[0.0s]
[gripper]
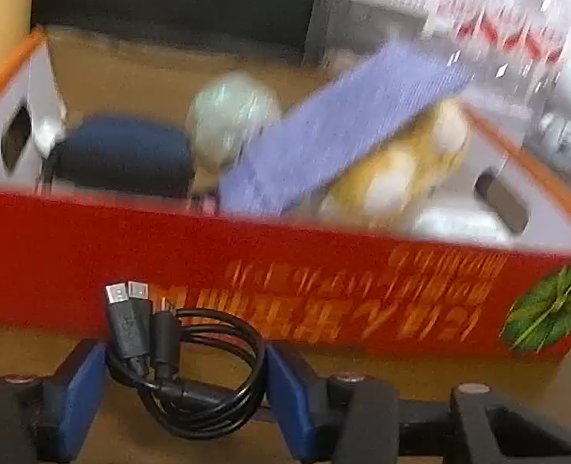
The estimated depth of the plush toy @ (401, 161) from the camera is 28 centimetres.
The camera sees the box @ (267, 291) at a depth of 22 centimetres.
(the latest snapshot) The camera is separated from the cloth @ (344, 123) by 29 centimetres.
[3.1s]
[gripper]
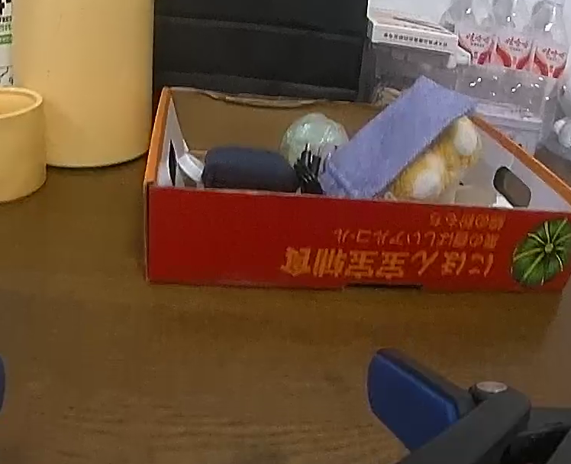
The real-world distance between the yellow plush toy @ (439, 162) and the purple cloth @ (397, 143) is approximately 4 centimetres.
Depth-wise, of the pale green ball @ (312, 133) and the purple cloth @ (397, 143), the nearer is the purple cloth.
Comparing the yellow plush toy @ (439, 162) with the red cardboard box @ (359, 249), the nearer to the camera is the red cardboard box.
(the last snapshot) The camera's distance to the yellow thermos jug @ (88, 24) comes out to 45 centimetres.
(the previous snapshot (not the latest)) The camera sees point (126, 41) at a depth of 47 centimetres.
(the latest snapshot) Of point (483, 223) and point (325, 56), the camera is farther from point (325, 56).
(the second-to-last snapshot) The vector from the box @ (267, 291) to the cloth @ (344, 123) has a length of 11 centimetres.
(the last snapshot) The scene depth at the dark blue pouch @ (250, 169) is 40 centimetres.
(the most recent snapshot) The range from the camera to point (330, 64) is 62 centimetres.
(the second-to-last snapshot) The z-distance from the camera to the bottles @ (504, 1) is 56 centimetres.
